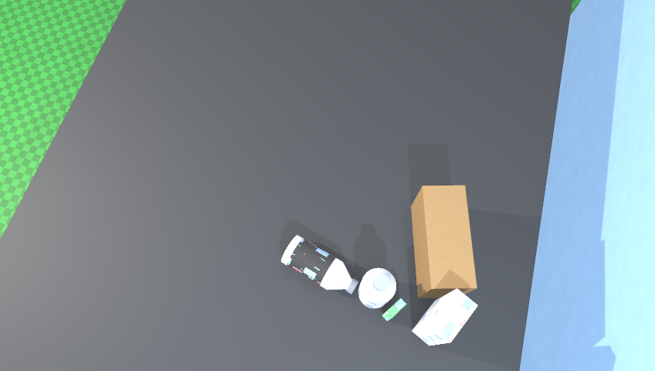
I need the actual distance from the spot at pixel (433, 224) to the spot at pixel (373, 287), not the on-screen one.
16.7 cm
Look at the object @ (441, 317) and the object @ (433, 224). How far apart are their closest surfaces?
0.5 cm
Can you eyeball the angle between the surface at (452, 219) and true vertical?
90 degrees
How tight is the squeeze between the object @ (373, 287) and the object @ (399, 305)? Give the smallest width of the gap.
1.2 cm
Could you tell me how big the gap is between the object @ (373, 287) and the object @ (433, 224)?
5.8 cm
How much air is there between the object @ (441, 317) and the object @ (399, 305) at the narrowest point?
4.6 cm
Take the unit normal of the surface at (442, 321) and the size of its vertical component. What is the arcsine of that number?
90 degrees
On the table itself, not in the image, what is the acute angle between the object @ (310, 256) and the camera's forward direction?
60 degrees
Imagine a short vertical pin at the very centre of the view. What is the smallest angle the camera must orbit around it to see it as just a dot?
20 degrees
